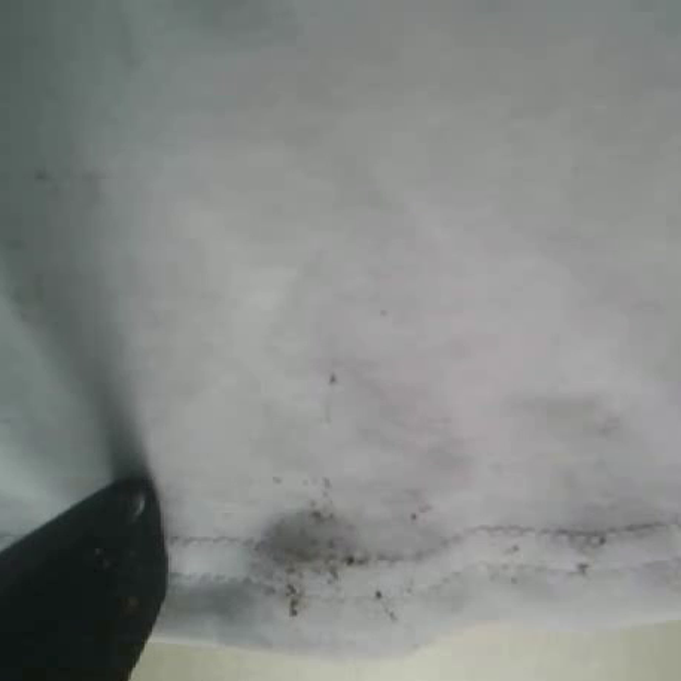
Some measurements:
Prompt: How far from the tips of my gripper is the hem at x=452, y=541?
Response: I'd put it at 0.2cm.

